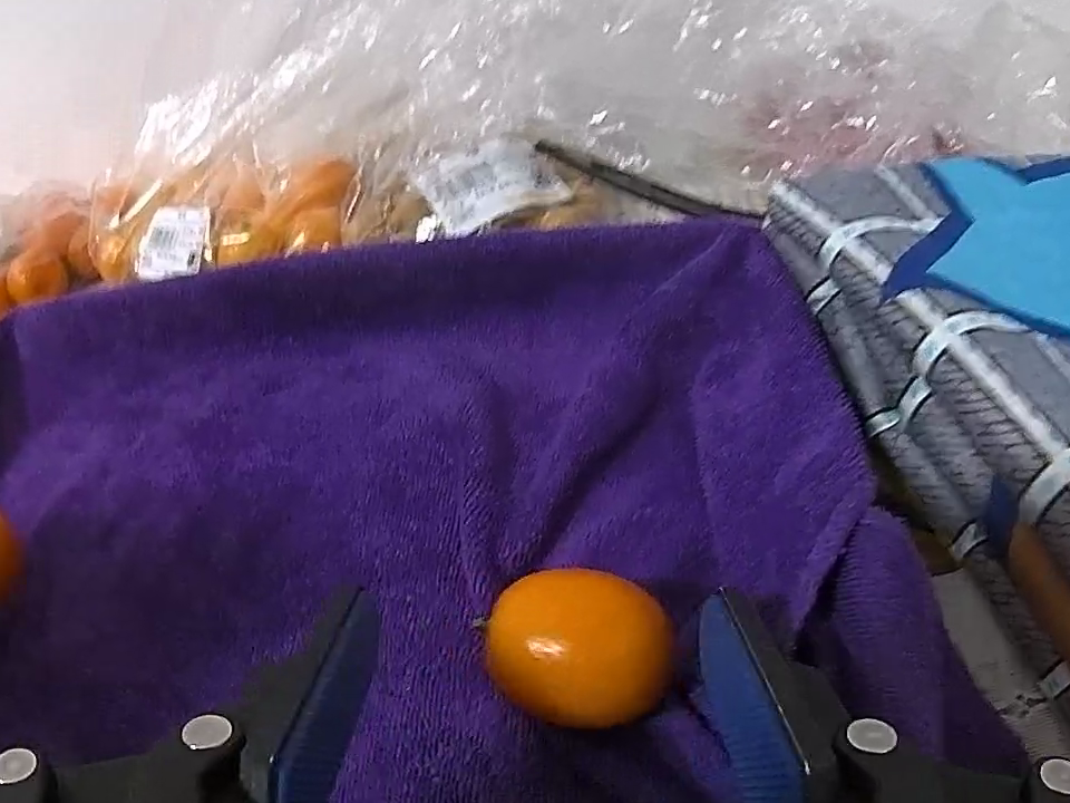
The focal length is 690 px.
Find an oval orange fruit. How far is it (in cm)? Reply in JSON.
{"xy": [579, 644], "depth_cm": 12.0}
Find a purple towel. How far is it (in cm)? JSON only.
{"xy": [424, 423], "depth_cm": 20.4}
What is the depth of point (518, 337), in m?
0.22
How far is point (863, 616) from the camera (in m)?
0.11
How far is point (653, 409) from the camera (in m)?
0.19
